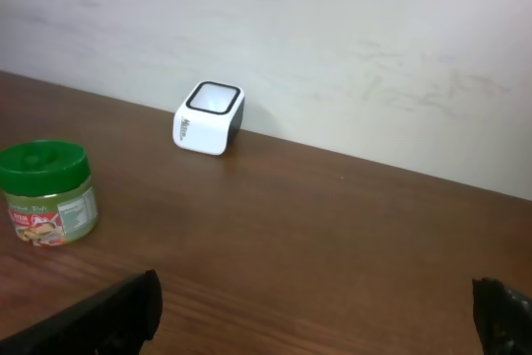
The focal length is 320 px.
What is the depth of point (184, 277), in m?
0.306
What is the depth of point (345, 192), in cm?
50.5
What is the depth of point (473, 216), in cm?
51.6
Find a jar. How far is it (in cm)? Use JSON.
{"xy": [44, 181], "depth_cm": 27.3}
